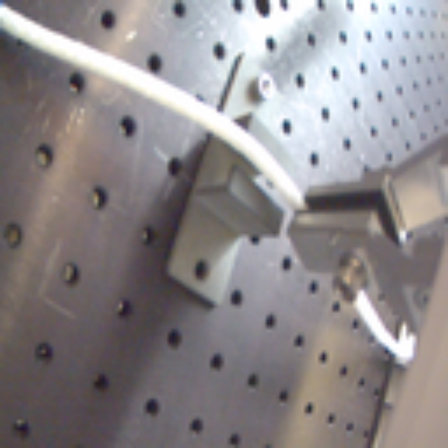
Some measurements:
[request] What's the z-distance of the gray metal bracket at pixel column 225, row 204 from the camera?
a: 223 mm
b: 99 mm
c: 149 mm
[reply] c: 149 mm
